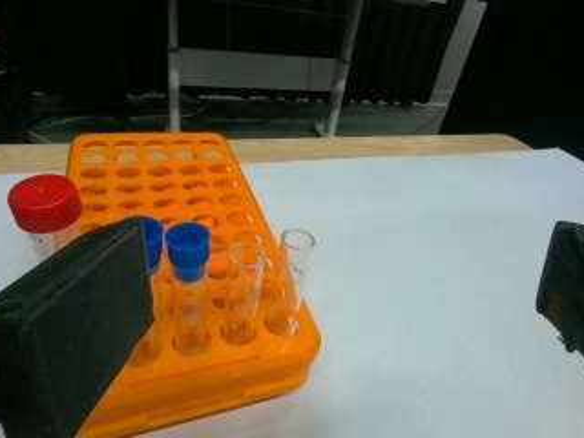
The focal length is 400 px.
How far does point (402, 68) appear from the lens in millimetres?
2427

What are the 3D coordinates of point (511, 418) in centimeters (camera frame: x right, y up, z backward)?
(13.1, -11.9, -22.9)

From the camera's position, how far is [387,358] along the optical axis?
252 millimetres

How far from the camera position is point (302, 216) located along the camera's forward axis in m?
0.365

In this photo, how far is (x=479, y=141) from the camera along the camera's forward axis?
650 mm

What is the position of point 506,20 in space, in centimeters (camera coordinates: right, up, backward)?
(71.3, 65.9, -128.3)

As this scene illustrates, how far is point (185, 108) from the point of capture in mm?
2016

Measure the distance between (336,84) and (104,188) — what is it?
5.570 feet

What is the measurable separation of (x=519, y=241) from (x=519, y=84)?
110.6cm

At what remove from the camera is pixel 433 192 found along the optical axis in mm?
442

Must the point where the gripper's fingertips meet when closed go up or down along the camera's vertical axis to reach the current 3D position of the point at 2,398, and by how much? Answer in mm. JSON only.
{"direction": "down", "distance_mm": 19}

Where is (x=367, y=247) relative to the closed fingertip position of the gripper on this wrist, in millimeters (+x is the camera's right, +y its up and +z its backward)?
(52, -17, -230)

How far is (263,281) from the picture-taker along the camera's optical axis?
8.98 inches

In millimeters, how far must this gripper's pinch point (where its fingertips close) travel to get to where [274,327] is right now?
102

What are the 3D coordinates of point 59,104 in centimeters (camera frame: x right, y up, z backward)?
(-107.6, 52.8, -186.4)

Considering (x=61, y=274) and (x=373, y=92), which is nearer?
(x=61, y=274)

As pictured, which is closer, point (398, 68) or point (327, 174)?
point (327, 174)

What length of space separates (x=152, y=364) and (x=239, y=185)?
0.517 ft

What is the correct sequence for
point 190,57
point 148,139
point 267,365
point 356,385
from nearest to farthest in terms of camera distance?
point 267,365
point 356,385
point 148,139
point 190,57

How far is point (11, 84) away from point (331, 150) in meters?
1.524

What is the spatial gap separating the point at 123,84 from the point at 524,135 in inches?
56.35

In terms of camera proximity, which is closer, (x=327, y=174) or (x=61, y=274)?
(x=61, y=274)

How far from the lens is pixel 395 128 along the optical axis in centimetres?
226.9

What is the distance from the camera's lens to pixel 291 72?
179.7 cm

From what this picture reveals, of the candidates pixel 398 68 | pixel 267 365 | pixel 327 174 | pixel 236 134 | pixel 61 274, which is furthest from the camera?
pixel 398 68

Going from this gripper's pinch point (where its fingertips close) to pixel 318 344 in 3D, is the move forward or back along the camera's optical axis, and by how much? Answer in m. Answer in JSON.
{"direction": "forward", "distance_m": 0.087}

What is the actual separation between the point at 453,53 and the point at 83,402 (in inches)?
114.79
